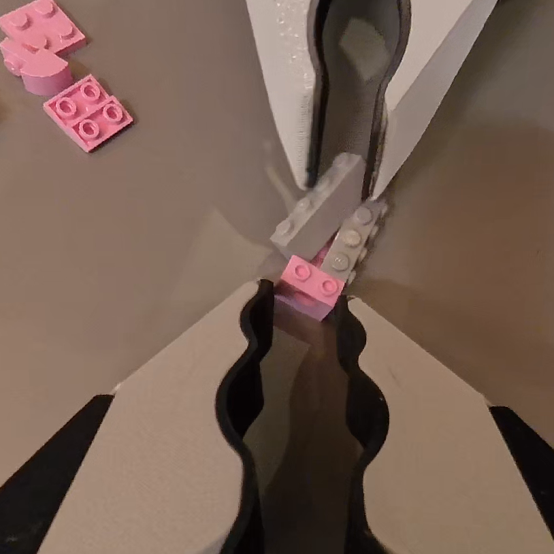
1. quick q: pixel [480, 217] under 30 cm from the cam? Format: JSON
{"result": true}
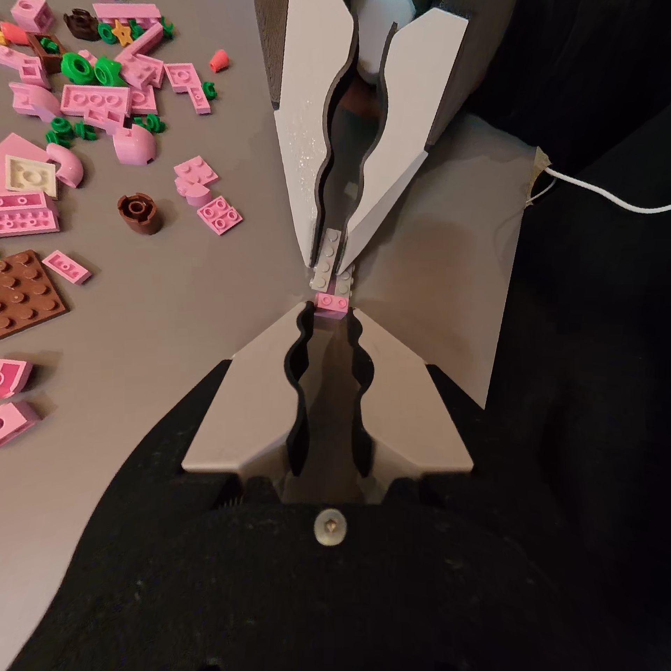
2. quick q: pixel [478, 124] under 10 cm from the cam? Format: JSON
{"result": false}
